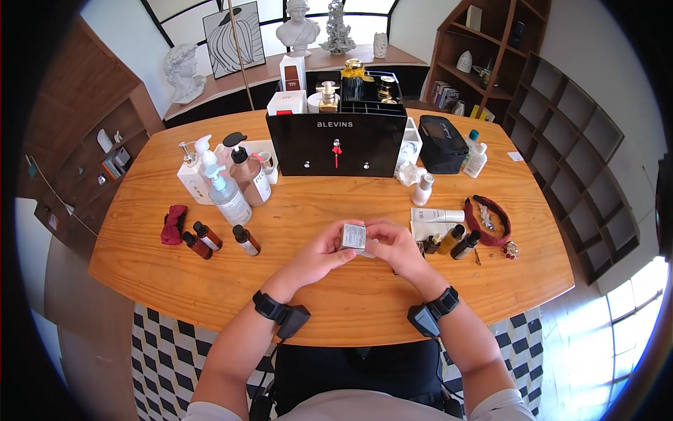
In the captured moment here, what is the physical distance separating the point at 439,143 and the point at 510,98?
2.11 m

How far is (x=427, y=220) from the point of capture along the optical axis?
0.48 m

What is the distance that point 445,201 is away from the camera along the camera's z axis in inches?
20.81

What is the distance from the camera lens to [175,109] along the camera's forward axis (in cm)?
140.5

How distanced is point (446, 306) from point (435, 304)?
0.068 ft

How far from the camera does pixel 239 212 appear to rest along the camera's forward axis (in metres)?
0.44

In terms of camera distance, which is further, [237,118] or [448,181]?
[237,118]

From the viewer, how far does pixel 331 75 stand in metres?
0.52

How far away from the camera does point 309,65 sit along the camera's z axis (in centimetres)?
199.1

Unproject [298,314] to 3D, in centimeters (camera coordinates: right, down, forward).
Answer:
(-7.6, 17.5, 32.1)

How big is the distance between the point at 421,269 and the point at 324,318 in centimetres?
20.3

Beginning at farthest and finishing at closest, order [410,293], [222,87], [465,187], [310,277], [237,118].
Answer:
[222,87], [237,118], [465,187], [410,293], [310,277]

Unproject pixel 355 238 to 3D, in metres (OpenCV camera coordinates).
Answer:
(0.016, 0.046, 0.340)

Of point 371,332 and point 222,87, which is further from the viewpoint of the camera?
point 222,87

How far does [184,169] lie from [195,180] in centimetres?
4.1

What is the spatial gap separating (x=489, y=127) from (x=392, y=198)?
2.115 ft

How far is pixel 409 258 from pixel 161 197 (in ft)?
2.41

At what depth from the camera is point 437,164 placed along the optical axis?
1.834 ft

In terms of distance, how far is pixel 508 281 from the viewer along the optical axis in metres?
0.40

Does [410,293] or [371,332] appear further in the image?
[410,293]

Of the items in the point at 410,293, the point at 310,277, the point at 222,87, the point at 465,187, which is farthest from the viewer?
the point at 222,87

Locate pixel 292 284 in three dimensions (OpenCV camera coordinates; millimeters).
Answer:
(-87, 125, 335)

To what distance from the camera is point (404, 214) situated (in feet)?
1.66
